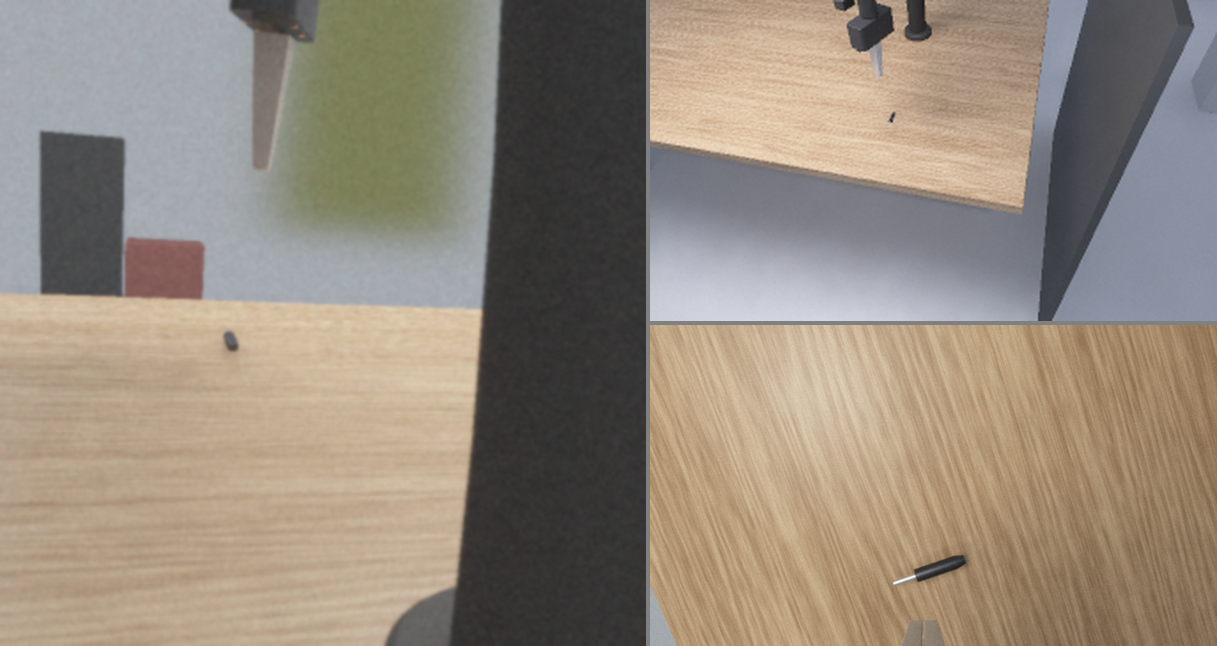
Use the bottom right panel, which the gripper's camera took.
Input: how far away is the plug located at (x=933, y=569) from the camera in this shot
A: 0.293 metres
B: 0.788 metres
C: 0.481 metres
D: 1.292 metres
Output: A: 0.293 metres
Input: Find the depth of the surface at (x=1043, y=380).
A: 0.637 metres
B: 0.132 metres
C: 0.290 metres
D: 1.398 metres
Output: C: 0.290 metres
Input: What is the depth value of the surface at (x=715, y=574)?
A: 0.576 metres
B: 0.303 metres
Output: B: 0.303 metres
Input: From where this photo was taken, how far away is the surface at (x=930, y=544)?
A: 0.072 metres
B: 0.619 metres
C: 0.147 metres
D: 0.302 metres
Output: D: 0.302 metres
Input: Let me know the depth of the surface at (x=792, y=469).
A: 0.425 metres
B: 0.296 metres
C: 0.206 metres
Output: B: 0.296 metres
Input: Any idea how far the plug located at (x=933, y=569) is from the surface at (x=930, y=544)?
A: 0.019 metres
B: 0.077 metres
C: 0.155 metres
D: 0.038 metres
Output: A: 0.019 metres
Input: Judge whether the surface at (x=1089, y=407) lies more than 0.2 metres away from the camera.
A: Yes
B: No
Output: A: Yes
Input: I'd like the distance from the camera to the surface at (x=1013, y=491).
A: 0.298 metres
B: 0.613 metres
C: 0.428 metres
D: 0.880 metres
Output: A: 0.298 metres
